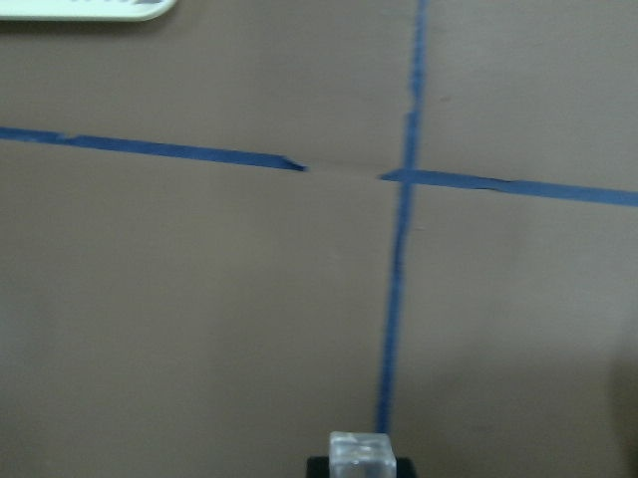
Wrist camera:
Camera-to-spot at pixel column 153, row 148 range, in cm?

Looks like 35.5 centimetres.

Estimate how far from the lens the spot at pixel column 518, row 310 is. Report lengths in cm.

Estimated at 32.1 centimetres.

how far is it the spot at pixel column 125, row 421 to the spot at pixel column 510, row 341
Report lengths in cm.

Straight line: 29.3 centimetres.

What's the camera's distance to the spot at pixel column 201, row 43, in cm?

Looks like 35.1 centimetres.

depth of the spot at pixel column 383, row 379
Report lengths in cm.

Maybe 33.1 centimetres.

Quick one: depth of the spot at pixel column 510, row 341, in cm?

About 32.1 centimetres.

